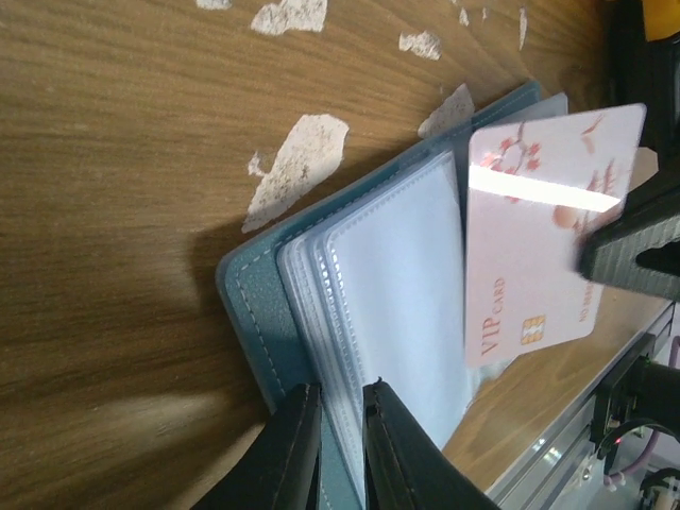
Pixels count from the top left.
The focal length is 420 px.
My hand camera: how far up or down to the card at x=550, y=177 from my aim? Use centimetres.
up by 4.1 cm
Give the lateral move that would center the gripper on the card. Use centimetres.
right by 6.3 cm
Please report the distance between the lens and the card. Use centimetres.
about 12.4 cm
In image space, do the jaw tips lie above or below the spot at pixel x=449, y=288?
below
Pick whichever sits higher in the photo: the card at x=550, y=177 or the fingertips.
the card at x=550, y=177
